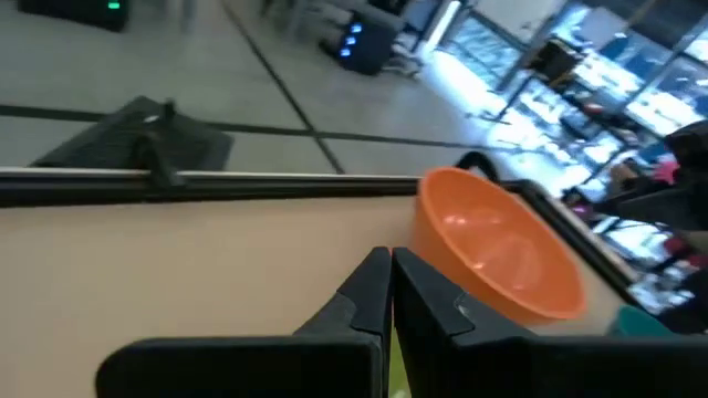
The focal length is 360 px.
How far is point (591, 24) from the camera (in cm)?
218.3
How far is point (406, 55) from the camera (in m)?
2.24
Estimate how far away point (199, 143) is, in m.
0.84
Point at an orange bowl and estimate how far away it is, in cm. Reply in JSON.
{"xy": [482, 239], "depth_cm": 45.3}
